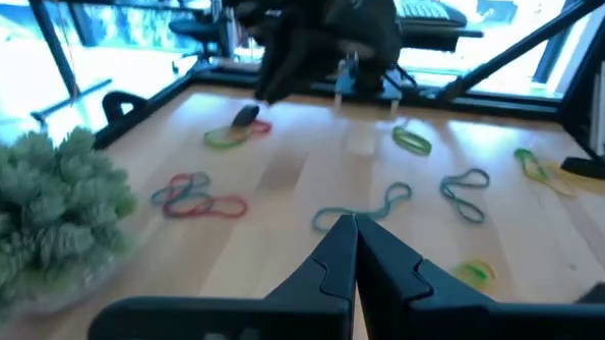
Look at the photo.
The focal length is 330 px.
Please report the distance between the lens and the spot at pixel 345,179. Give it in inches. Number only. Answer: 17
The spot at pixel 79,265 and the spot at pixel 275,53: distance? Give it in inches. Number only. Answer: 10
What's the z-distance of the spot at pixel 79,265 from the camera? Give it in inches. Number only. Answer: 9
Distance of the spot at pixel 178,268 from the lens? Give it in inches. Number only. Answer: 12
Of the spot at pixel 240,7 and the spot at pixel 133,85, which has the smaller depth? Answer: spot at pixel 240,7
What distance separates the spot at pixel 275,53 from the camera? Give it in inches. Number only. Answer: 13
Is the spot at pixel 521,326 nearer than 0.69 inches to the camera or not? Answer yes or no. Answer: no
